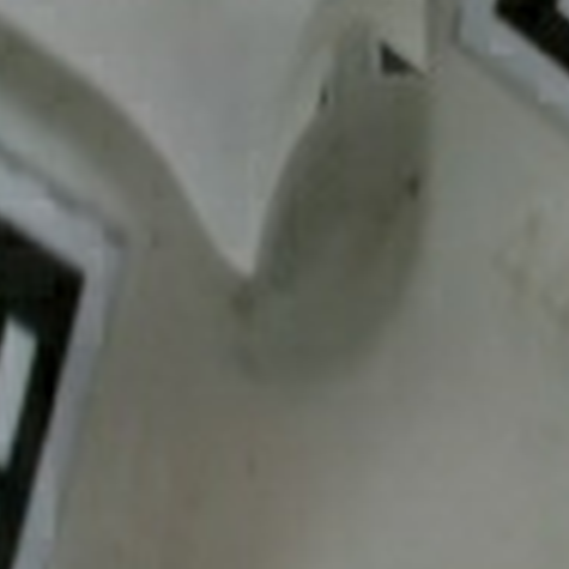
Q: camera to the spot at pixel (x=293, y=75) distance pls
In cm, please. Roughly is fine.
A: 19 centimeters from the camera.
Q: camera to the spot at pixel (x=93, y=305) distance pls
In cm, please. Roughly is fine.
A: 8 centimeters from the camera.
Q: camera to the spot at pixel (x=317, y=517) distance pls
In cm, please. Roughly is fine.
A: 9 centimeters from the camera.
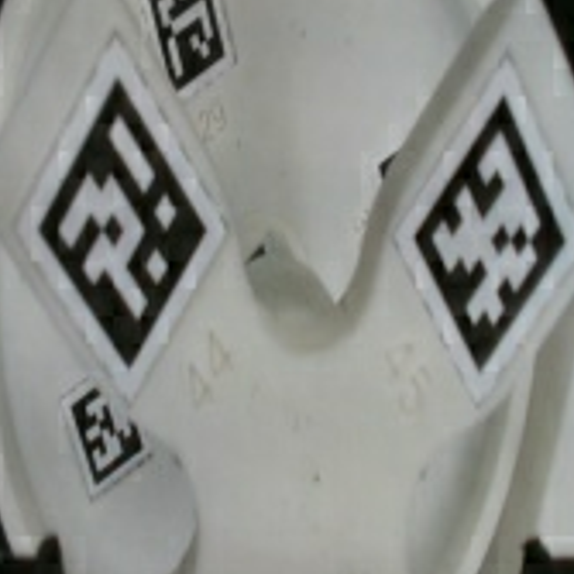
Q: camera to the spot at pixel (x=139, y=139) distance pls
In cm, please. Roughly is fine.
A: 9 centimeters from the camera.
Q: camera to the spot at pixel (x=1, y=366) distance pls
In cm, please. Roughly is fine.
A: 19 centimeters from the camera.
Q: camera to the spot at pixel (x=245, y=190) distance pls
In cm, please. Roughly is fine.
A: 20 centimeters from the camera.
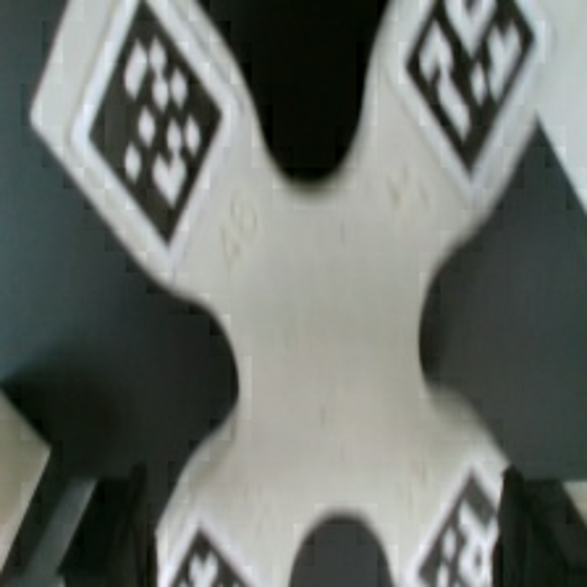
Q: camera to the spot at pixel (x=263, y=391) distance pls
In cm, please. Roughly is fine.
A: 10 centimeters from the camera.
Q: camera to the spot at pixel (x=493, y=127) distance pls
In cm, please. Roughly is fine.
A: 9 centimeters from the camera.
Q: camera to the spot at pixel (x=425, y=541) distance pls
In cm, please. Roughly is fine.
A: 10 centimeters from the camera.
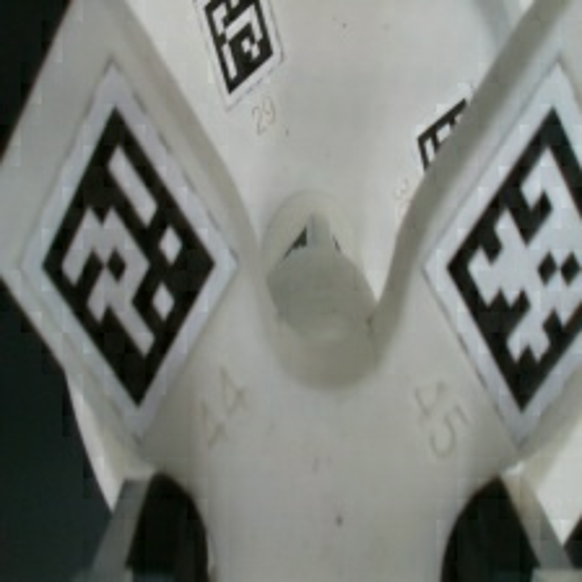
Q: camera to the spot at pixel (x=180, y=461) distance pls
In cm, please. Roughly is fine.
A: 6 centimeters from the camera.
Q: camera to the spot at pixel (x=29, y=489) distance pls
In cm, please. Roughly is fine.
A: 20 centimeters from the camera.
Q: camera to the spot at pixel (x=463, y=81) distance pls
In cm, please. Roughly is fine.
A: 17 centimeters from the camera.
